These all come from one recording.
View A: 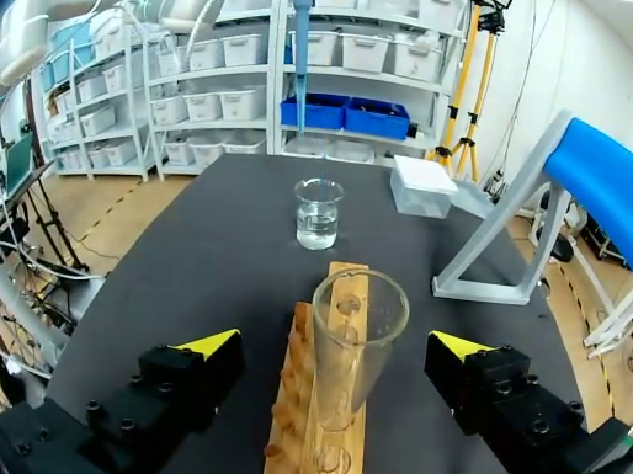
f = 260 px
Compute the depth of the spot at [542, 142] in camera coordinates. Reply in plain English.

0.6 feet or so.

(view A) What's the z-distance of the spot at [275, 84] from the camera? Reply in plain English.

Roughly 5.0 feet.

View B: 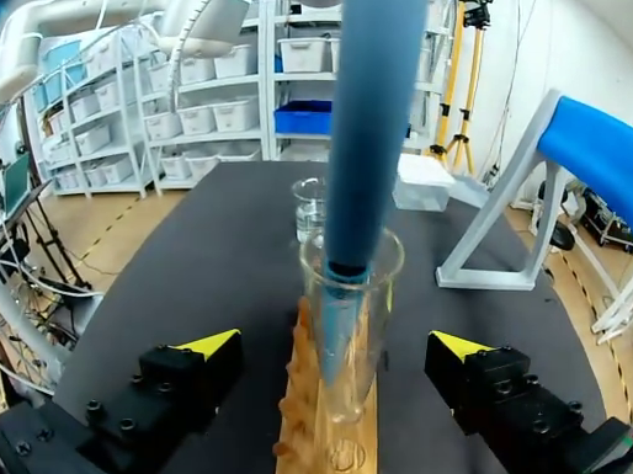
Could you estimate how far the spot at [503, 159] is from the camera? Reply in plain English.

It's about 6.5 feet away.

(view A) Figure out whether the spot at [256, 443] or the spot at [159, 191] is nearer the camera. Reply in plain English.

Going with the spot at [256, 443].

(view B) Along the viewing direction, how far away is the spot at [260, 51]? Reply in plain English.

About 4.5 feet from the camera.

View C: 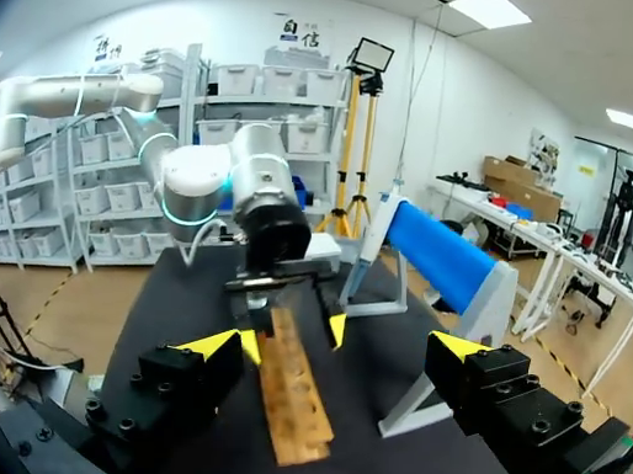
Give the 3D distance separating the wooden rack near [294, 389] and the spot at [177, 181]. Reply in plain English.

Just about 1.0 feet.

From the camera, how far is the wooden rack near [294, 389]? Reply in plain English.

0.9 feet, roughly.

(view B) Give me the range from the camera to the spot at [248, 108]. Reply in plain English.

About 5.5 feet from the camera.

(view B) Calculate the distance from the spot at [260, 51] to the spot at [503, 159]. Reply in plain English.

Straight line: 7.6 feet.

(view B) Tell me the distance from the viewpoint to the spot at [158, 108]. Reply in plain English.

It's 6.9 feet away.

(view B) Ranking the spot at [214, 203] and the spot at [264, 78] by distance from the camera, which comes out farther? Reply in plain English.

That would be the spot at [264, 78].

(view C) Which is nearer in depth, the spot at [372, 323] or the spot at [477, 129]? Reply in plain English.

I'd say the spot at [372, 323].

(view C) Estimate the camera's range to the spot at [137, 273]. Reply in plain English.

I'd estimate 6.1 feet.

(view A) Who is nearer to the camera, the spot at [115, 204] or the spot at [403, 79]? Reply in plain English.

It's the spot at [403, 79].

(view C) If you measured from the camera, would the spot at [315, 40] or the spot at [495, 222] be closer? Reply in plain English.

Looks like the spot at [495, 222].

